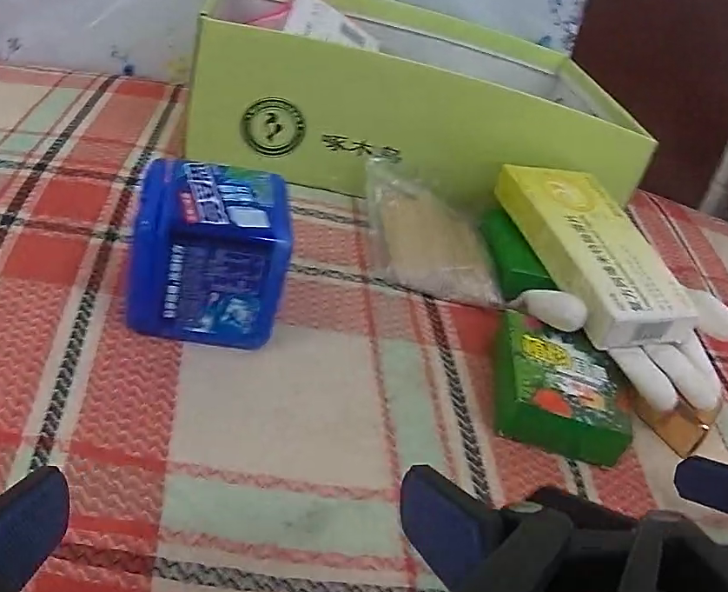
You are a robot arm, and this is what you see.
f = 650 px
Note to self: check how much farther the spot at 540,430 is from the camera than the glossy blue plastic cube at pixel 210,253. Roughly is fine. 3cm
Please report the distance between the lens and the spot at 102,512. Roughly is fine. 17cm
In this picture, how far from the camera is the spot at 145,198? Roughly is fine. 22cm
